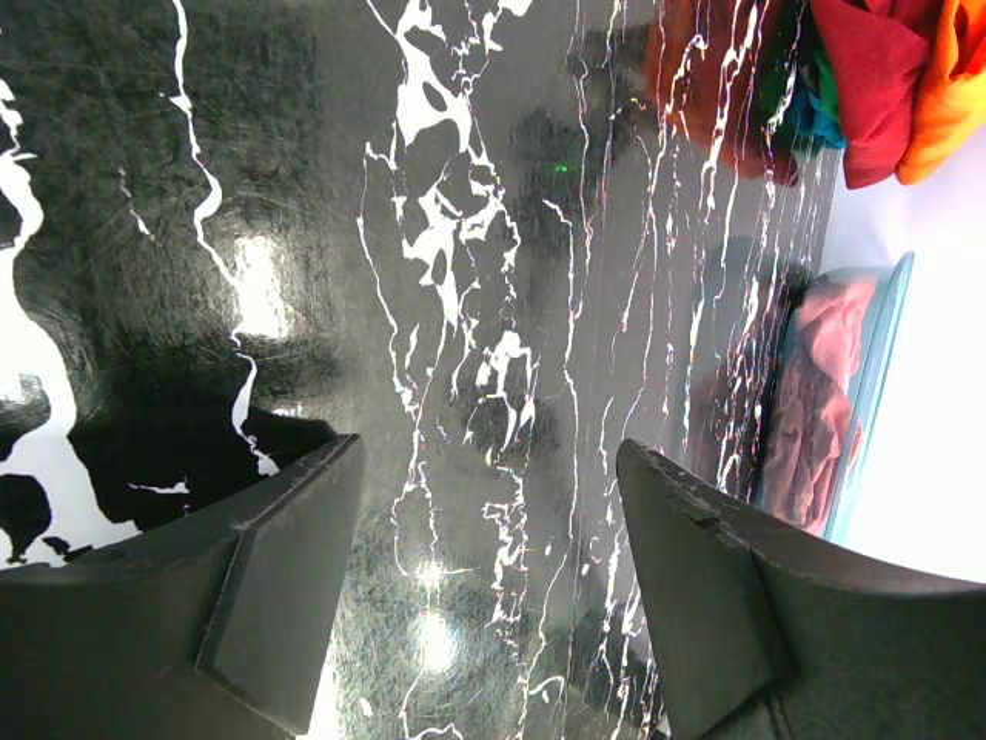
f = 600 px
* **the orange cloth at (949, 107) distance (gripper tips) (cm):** 42.9
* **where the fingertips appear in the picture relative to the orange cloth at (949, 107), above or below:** below
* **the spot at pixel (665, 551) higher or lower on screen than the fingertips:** lower
